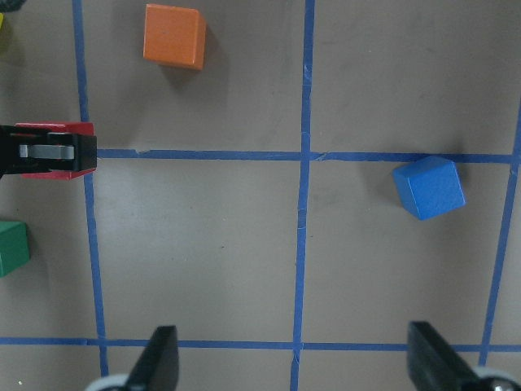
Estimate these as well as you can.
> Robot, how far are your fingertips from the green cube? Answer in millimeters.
~392 mm
